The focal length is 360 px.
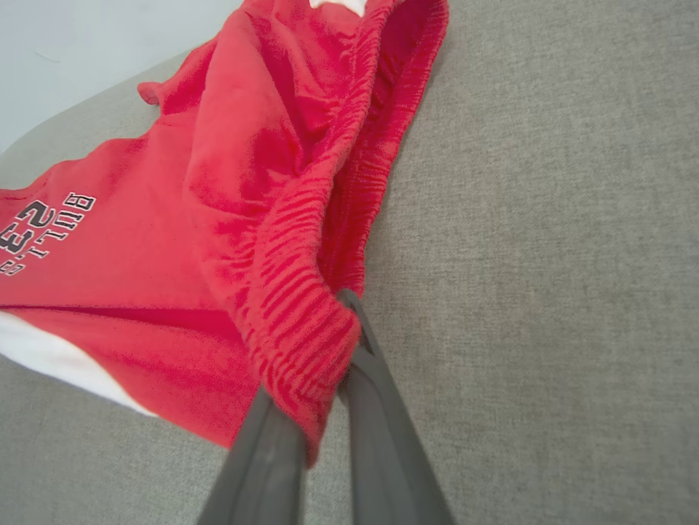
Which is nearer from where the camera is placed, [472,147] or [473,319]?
[473,319]

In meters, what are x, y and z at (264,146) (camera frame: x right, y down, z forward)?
(-0.034, -0.046, 0.141)

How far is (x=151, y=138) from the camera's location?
0.204 metres

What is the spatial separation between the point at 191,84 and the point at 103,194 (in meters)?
0.085

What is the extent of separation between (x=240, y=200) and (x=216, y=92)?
0.061m

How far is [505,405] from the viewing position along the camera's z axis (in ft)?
0.360

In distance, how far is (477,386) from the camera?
11.4 cm

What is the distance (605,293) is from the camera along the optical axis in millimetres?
109

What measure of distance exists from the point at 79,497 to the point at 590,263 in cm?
25.0

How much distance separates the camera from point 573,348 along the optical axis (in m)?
0.107

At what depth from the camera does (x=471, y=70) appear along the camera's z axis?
0.162 metres

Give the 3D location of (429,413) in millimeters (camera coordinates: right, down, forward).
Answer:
(26, 49, 117)

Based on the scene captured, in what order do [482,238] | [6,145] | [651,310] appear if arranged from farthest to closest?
1. [6,145]
2. [482,238]
3. [651,310]

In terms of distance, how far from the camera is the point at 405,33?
16.3cm

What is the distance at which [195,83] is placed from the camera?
0.216 metres

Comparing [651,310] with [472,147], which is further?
[472,147]

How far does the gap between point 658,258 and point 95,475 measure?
0.251 meters

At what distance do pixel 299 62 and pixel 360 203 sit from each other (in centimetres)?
7.8

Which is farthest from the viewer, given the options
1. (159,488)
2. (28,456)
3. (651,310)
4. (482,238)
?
(28,456)

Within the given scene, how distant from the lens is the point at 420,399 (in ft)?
0.392

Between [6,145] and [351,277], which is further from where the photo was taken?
[6,145]

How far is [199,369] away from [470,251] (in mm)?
107

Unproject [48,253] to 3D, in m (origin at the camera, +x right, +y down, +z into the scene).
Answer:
(-0.155, -0.005, 0.175)
